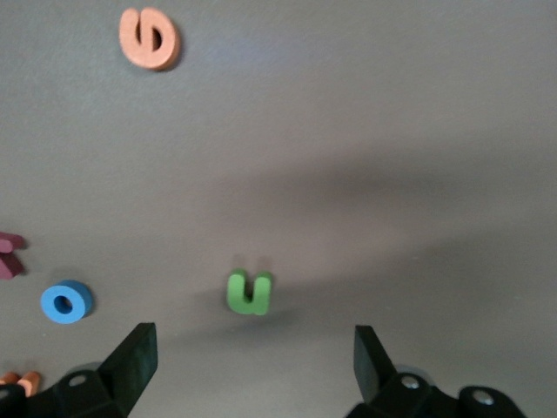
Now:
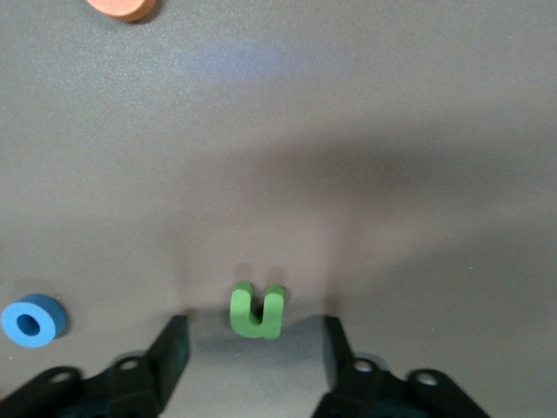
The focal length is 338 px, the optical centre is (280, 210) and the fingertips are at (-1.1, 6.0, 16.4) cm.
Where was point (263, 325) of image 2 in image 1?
[253, 303]
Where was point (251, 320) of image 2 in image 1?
[244, 300]
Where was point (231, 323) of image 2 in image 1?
[228, 302]
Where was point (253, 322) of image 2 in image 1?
[246, 301]
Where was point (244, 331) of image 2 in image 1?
[238, 308]
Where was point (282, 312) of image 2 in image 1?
[269, 293]
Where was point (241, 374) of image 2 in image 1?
[235, 345]
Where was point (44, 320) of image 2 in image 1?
[77, 301]
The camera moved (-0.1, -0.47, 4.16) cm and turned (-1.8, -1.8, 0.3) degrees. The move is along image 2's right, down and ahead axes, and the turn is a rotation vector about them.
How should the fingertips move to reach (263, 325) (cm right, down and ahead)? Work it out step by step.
Match in image 1: (253, 303)
Lens distortion: small
Corrected for the turn = (253, 303) rotated by (1.8, 1.8, -0.3) degrees = (264, 292)
Disparity in y = 292 - 325 = -33 px
Pixels from centre = 292 - 210 = 82 px
Depth = (focal length * move down - pixels from centre * move ahead) / disparity = (338 * (-0.47) - 82 * 4.16) / (-33) = (-158.86 - 341.12) / (-33) = -499.98 / (-33) = 15.2 cm
Right of the camera = (x - centre x) * depth / focal length = (263 - 280) * 15.2 / 338 = -0.8 cm
Down from the camera = (y - centre y) * depth / focal length = (325 - 210) * 15.2 / 338 = 5.2 cm
From the fingertips = (right, down, depth) - fingertips = (-0.8, 5.2, 15.2) - (-1.1, 6.0, 16.4) = (0.3, -0.8, -1.2) cm
Would the fingertips close on that exact spot? yes
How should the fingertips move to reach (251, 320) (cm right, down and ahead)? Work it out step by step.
Match in image 1: (244, 300)
Lens distortion: small
Corrected for the turn = (244, 300) rotated by (1.8, 1.8, -0.3) degrees = (255, 289)
Disparity in y = 289 - 320 = -31 px
Pixels from centre = 289 - 210 = 79 px
Depth = (focal length * move down - pixels from centre * move ahead) / disparity = (338 * (-0.47) - 79 * 4.16) / (-31) = (-158.86 - 328.64) / (-31) = -487.5 / (-31) = 15.7 cm
Right of the camera = (x - centre x) * depth / focal length = (251 - 280) * 15.7 / 338 = -1.3 cm
Down from the camera = (y - centre y) * depth / focal length = (320 - 210) * 15.7 / 338 = 5.1 cm
From the fingertips = (right, down, depth) - fingertips = (-1.3, 5.1, 15.7) - (-1.1, 6.0, 16.4) = (-0.2, -0.9, -0.7) cm
Would the fingertips close on that exact spot? yes
